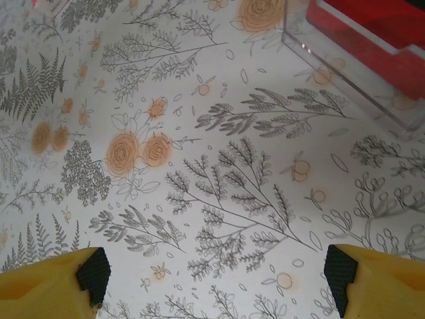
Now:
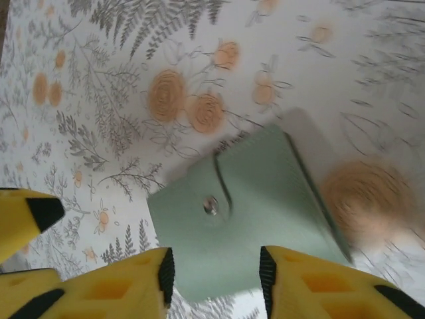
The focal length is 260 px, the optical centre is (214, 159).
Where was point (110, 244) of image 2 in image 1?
[8, 254]
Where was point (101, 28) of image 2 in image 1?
[5, 112]
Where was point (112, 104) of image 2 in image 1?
[11, 155]
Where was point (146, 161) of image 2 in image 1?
[31, 181]
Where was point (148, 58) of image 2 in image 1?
[31, 119]
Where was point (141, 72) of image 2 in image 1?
[28, 129]
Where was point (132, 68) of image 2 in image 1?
[23, 129]
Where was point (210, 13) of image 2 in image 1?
[59, 87]
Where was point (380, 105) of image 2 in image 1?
[122, 106]
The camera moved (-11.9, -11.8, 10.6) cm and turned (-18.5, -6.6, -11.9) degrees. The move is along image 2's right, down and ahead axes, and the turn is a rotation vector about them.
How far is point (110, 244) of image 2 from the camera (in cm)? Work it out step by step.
In image 1: (8, 254)
Lens distortion: small
With the camera's turn undone = (8, 254) rotated by (18.5, 6.6, 11.9) degrees = (54, 127)
Shift in y = 127 - 244 = -117 px
Pixels from centre = 127 - 159 = -32 px
Depth = (focal length * move down - pixels from centre * move ahead) / shift = (260 * (-11.8) - (-32) * 10.6) / (-117) = (-3068 - (-339.2)) / (-117) = -2728.8 / (-117) = 23.3 cm
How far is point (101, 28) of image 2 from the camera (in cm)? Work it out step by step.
In image 1: (5, 112)
Lens distortion: small
With the camera's turn undone = (5, 112) rotated by (18.5, 6.6, 11.9) degrees = (48, -19)
Shift in x = 48 - 101 = -53 px
Pixels from centre = 48 - 214 = -166 px
Depth = (focal length * move right - pixels from centre * move ahead) / shift = (260 * (-11.9) - (-166) * 10.6) / (-53) = (-3094 - (-1759.6)) / (-53) = -1334.4 / (-53) = 25.2 cm
